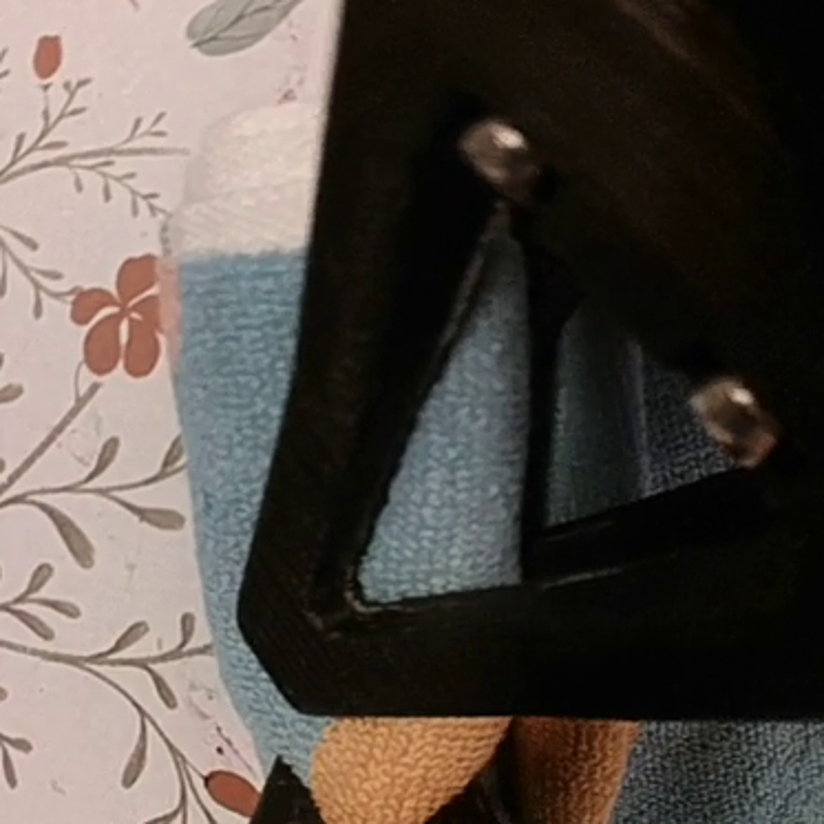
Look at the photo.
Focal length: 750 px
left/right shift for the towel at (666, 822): Right by 0.05 meters
